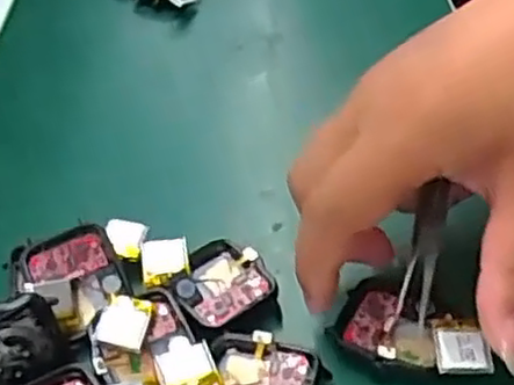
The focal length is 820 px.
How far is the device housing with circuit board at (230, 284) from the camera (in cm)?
33.8
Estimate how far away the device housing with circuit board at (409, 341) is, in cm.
30.5
